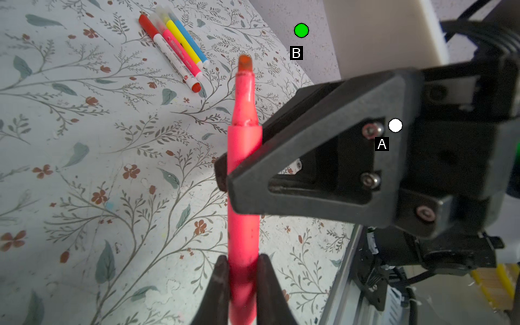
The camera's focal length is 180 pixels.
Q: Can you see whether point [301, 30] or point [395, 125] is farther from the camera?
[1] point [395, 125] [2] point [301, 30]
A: [2]
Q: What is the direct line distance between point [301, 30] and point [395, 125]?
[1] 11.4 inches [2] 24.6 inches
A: [2]
